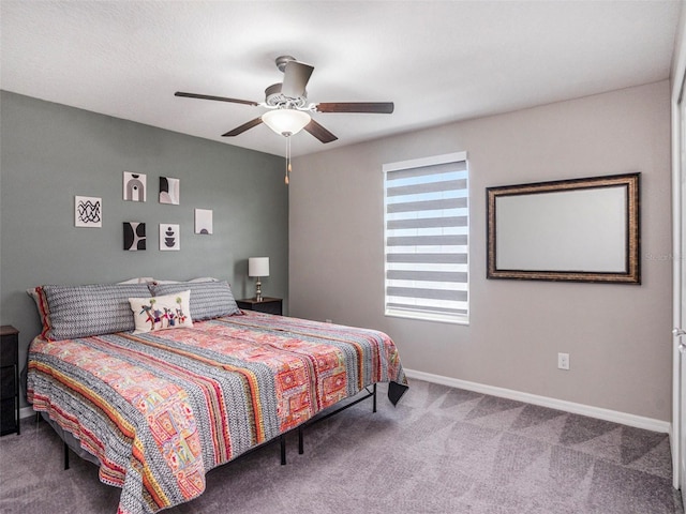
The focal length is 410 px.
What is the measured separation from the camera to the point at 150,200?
3.86 metres

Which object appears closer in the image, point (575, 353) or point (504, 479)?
point (504, 479)

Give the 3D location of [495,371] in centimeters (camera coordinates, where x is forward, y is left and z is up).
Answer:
(357, -133, -100)

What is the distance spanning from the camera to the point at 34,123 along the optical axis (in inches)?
124

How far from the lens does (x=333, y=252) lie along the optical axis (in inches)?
186

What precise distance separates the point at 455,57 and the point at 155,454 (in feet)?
8.72

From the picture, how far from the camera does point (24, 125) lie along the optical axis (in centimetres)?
310

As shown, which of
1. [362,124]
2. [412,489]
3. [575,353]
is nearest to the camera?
[412,489]

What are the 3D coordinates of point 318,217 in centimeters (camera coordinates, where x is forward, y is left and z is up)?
(486, 29, 46)

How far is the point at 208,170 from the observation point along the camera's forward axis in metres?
4.35

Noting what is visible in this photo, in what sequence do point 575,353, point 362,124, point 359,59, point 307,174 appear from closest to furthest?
point 359,59 < point 575,353 < point 362,124 < point 307,174

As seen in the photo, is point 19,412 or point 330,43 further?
point 19,412

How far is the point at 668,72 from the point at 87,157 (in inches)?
172

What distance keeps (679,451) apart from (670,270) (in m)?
1.23

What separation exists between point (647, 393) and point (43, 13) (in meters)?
4.34

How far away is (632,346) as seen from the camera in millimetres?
2932

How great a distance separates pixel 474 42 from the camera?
2348mm

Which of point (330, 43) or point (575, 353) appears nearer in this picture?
point (330, 43)

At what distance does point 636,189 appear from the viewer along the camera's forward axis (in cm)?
288

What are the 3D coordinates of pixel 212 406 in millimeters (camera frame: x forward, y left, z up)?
(1953, 622, -714)

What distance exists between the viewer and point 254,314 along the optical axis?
401cm

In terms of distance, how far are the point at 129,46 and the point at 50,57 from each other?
562 millimetres

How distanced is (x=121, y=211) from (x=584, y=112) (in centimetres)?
391
